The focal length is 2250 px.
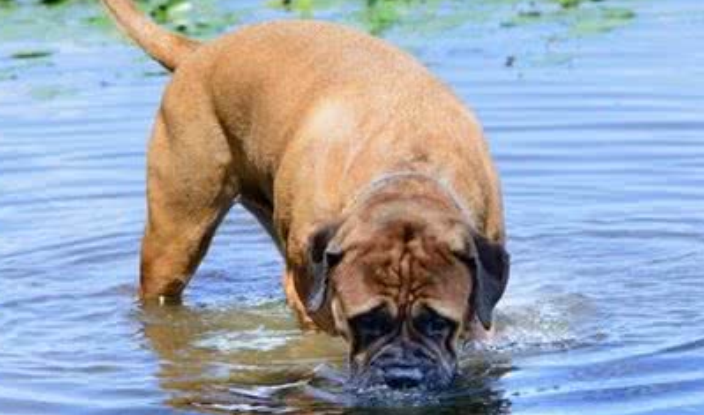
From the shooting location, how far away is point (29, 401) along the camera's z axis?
741 centimetres

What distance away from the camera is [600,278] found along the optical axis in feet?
29.1

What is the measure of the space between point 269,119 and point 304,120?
0.30 m

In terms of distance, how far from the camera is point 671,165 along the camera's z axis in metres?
10.6

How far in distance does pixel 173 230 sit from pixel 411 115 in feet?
5.01

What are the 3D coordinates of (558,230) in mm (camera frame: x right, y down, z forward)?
(885, 98, 9645)

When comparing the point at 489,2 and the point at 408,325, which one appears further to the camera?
the point at 489,2

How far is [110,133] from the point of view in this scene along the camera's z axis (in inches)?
458

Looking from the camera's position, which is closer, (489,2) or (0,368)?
(0,368)

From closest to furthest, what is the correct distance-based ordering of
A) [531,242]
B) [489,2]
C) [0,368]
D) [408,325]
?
[408,325] → [0,368] → [531,242] → [489,2]

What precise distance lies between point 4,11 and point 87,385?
302 inches

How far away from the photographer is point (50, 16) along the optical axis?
14667 mm

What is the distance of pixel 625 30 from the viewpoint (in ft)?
43.6

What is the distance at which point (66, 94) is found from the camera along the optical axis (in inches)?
494

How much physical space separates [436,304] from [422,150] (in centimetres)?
75

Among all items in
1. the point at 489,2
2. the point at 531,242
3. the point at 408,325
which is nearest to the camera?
the point at 408,325

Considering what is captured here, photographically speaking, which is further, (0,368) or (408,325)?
(0,368)

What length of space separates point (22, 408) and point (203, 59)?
178cm

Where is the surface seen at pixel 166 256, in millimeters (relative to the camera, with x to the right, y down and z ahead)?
(-715, 191, 8684)

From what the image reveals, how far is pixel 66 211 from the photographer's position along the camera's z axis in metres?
10.3

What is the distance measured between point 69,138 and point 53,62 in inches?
74.5

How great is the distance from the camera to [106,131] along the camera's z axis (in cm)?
1164

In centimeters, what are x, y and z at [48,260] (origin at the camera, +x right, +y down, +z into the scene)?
(-129, 22, 956)
